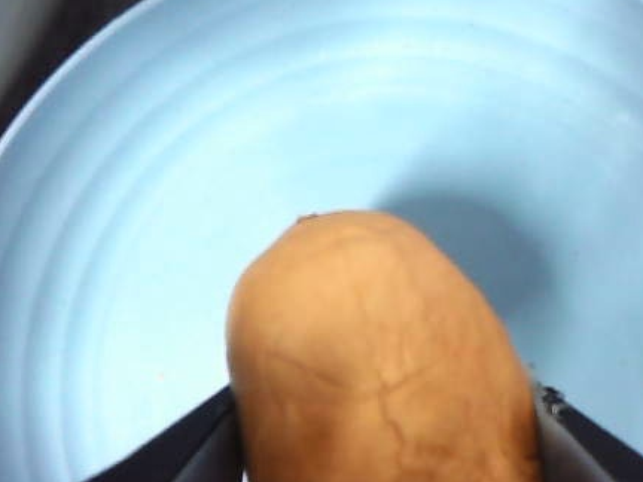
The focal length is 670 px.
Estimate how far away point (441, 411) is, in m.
0.099
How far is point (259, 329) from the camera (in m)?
0.105
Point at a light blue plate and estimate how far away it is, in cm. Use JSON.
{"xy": [485, 88], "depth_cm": 15.2}
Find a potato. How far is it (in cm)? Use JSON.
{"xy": [383, 386], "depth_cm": 9.7}
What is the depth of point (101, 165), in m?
0.154
